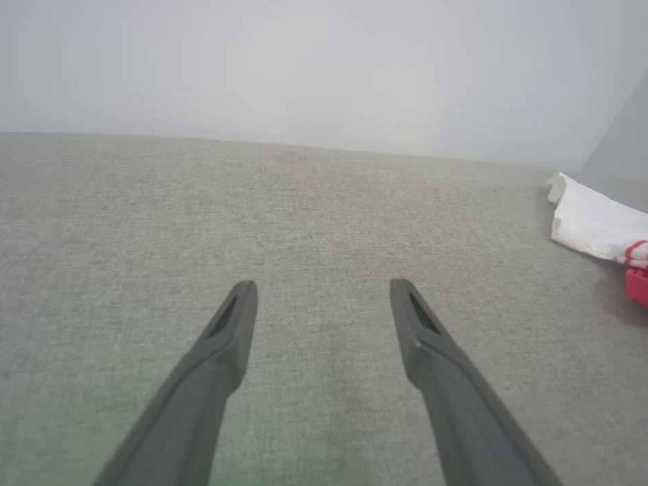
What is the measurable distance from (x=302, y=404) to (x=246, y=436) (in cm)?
2.3

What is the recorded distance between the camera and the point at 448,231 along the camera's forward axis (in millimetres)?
228

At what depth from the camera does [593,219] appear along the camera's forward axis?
255 millimetres

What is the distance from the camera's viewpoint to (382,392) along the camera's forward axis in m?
0.141

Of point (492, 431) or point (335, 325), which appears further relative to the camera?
point (335, 325)

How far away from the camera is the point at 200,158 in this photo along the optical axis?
0.270 m

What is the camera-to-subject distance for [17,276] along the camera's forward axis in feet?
0.532

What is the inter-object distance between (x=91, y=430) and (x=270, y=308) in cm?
8.0

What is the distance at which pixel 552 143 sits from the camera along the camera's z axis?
596mm

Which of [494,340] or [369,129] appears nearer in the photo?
[494,340]

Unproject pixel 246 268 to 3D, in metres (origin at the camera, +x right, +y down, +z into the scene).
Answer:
(-0.041, 0.014, 0.181)

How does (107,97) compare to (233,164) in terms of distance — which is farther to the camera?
(107,97)

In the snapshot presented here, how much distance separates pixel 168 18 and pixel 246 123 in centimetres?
15.1

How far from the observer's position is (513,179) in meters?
0.310

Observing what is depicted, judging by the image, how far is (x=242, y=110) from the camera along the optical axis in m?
0.462

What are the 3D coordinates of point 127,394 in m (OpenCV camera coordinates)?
(-0.075, 0.058, 0.128)

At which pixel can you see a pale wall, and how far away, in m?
(302, 66), 0.437 m

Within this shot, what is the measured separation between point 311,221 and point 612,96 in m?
0.655
